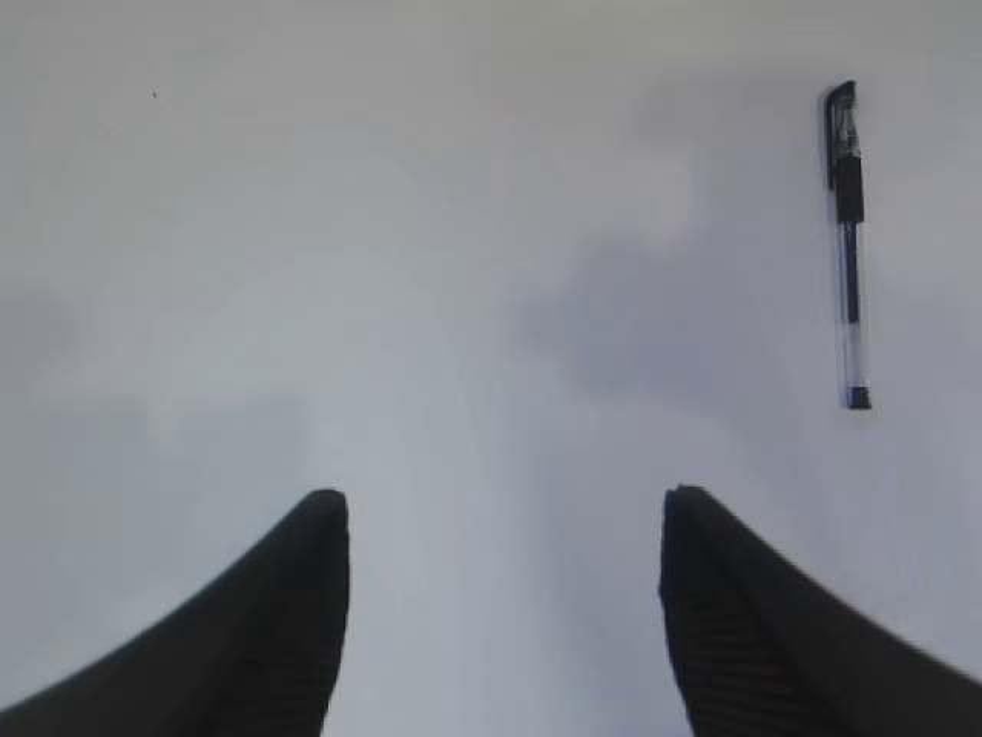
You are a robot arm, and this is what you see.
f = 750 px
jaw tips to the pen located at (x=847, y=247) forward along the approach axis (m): 0.226
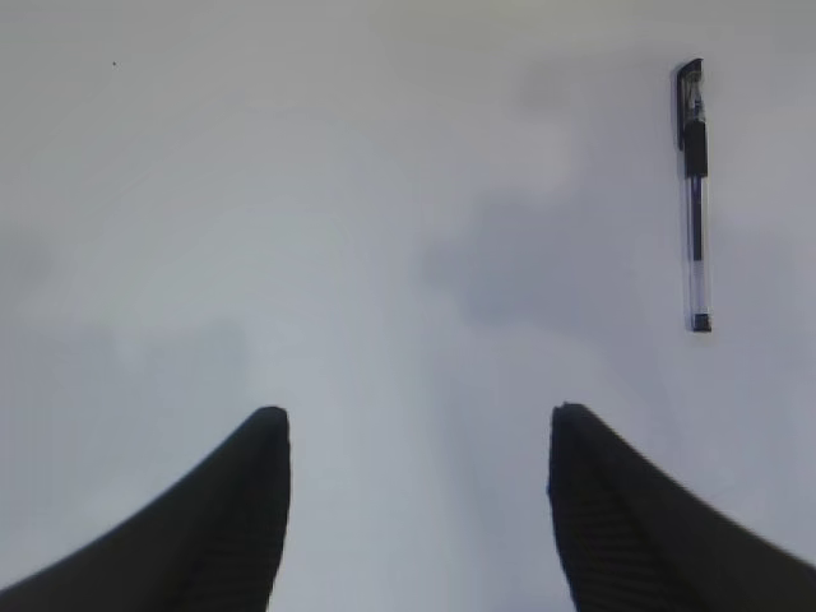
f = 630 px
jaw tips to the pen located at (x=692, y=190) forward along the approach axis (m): 0.229
